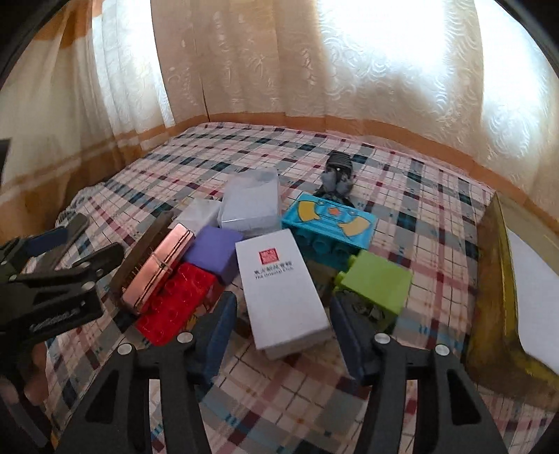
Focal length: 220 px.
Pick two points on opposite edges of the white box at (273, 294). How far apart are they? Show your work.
True size: about 3.9 cm
Edges: (246, 303), (312, 283)
Apparent size = sqrt((312 - 246)^2 + (303 - 283)^2) = 69 px
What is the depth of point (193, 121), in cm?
48.3
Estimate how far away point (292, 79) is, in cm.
30.7
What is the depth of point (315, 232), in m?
0.144
